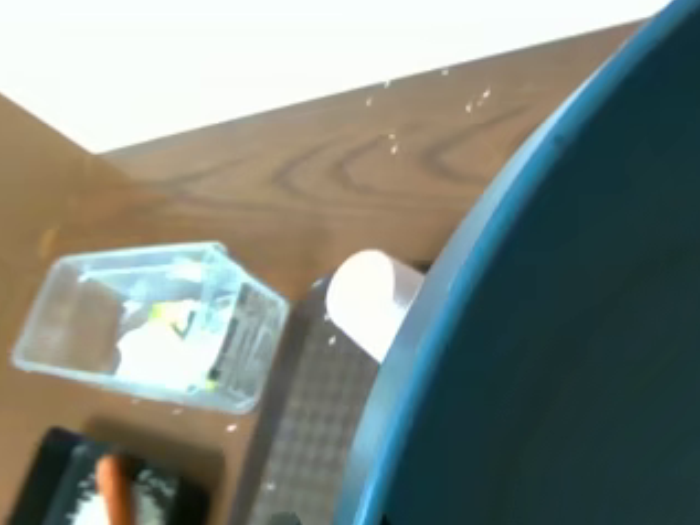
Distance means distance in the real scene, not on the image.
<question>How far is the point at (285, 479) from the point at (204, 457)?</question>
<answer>11.4 cm</answer>
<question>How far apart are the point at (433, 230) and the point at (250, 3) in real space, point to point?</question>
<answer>28.9 cm</answer>
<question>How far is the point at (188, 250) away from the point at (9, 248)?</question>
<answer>59.8 cm</answer>
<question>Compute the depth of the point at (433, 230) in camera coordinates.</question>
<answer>58.0 cm</answer>
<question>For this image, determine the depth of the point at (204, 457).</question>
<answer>63.5 cm</answer>
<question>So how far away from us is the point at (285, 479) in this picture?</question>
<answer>55.5 cm</answer>
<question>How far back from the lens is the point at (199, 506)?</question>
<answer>60.5 cm</answer>
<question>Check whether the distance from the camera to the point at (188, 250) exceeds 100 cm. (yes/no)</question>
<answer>no</answer>
